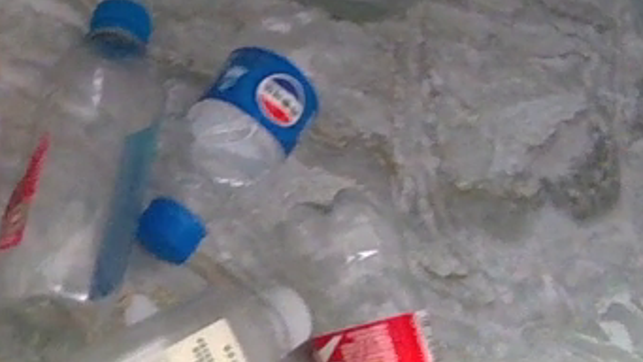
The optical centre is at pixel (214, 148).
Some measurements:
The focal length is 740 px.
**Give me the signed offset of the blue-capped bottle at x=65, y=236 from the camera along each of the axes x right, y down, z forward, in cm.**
(-6.1, 3.6, 30.0)

